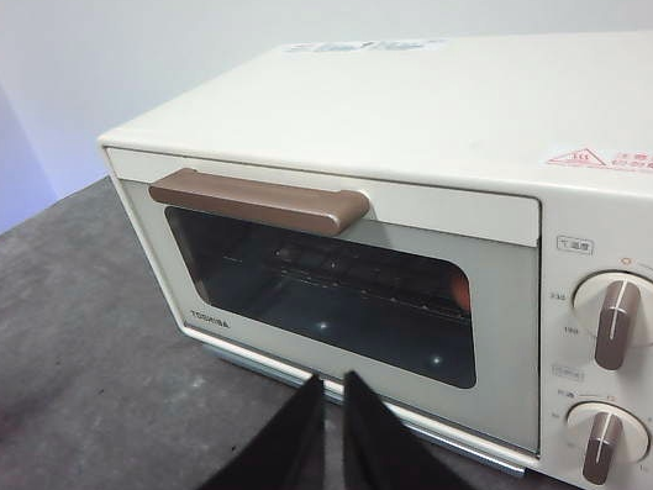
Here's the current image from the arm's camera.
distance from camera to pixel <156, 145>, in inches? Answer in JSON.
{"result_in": 13.5}
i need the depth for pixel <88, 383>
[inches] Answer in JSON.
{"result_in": 19.0}
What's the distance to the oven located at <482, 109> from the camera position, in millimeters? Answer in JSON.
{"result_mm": 285}
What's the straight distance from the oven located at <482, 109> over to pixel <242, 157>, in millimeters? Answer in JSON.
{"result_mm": 128}
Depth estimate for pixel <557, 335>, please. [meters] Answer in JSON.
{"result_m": 0.246}
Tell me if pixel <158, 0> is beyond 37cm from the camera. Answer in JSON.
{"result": true}
